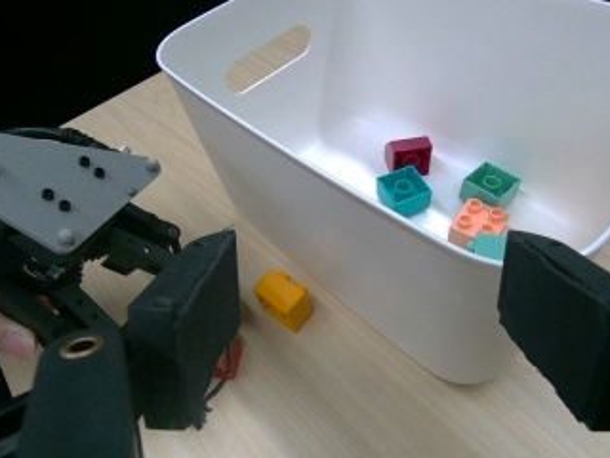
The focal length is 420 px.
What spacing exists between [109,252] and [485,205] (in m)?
0.25

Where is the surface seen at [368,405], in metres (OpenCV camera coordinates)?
(0.039, 0.106, 0.247)

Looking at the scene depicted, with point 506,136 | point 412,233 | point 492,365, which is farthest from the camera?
point 506,136

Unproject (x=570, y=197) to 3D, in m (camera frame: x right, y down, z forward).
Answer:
(0.187, -0.022, 0.277)

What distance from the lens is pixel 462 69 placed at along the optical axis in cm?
29.5

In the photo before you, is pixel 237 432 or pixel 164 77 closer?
pixel 237 432

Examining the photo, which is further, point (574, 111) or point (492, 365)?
point (574, 111)

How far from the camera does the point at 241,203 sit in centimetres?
30.8

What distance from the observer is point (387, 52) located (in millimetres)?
331

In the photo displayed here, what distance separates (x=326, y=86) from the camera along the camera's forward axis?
36.7cm

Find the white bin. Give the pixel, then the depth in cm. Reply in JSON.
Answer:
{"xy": [426, 277], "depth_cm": 15.8}

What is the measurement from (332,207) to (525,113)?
0.607 feet

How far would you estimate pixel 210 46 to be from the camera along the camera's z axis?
27.9 centimetres

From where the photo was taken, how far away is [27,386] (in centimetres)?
29.6

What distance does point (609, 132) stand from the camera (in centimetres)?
23.5

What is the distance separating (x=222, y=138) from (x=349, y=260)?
9.6 cm

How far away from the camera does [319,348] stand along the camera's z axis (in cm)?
27.4

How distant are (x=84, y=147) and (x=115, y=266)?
0.11 meters
